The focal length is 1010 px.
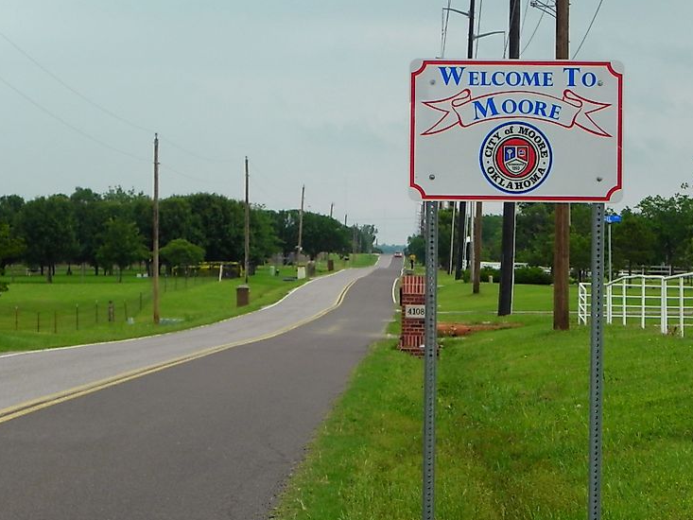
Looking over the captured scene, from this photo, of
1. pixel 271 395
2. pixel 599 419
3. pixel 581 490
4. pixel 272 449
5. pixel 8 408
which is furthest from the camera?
pixel 271 395

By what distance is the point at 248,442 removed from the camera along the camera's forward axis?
10488 millimetres

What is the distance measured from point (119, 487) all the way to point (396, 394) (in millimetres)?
6974

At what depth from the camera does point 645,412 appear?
34.1 ft

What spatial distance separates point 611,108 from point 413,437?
20.6 ft

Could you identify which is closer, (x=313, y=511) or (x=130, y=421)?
(x=313, y=511)

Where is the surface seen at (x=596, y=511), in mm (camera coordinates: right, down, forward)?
(1233, 1240, 4999)

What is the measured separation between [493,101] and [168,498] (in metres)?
4.28

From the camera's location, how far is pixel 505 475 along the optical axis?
29.6ft

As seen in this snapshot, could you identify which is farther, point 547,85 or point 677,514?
point 677,514

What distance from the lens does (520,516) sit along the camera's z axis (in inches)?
292

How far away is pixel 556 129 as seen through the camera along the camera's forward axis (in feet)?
17.0

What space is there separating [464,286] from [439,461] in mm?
53875

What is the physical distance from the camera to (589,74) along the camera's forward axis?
5176 millimetres

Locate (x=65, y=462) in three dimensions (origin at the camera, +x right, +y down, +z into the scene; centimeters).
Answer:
(-249, 180, 899)

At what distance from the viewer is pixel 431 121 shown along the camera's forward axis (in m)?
5.18

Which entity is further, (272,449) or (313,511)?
(272,449)

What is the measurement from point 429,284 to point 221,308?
52092mm

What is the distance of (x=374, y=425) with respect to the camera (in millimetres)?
11523

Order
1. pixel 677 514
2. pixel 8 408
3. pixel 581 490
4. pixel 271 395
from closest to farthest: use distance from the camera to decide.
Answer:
pixel 677 514, pixel 581 490, pixel 8 408, pixel 271 395

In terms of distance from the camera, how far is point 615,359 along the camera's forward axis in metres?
14.4

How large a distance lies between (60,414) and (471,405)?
5.42m

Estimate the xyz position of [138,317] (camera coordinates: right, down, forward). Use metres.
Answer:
(-11.11, 3.05, 54.03)
